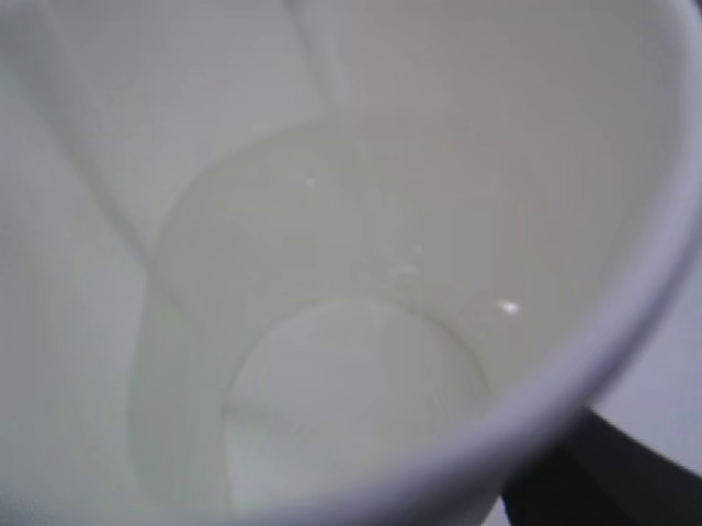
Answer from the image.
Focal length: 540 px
How far off is the spot at pixel (638, 399) from whoever took this picture in m? A rough figure will do. Digits only.
0.28
From the spot at pixel (638, 399), how far is the spot at pixel (672, 425) in m? A rough figure will do. Digits only.
0.02
How far off is the spot at pixel (664, 395) from whoever took this picture in m? A rough figure will do. Digits only.
0.28
what depth is the spot at pixel (672, 425) at
Use m. A rough figure will do. Digits only.
0.27
